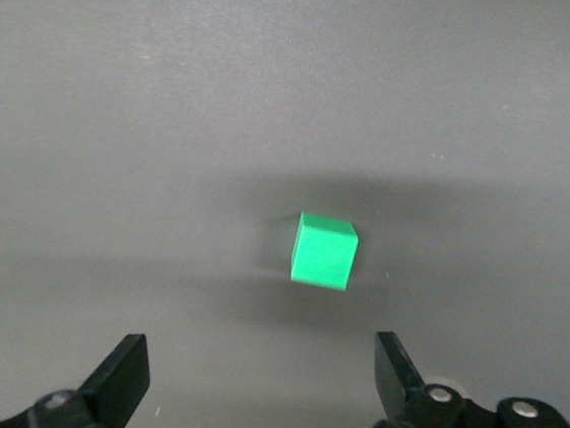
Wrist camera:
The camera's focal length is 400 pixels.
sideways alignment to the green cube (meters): right by 0.034
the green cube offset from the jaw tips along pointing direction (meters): 0.083
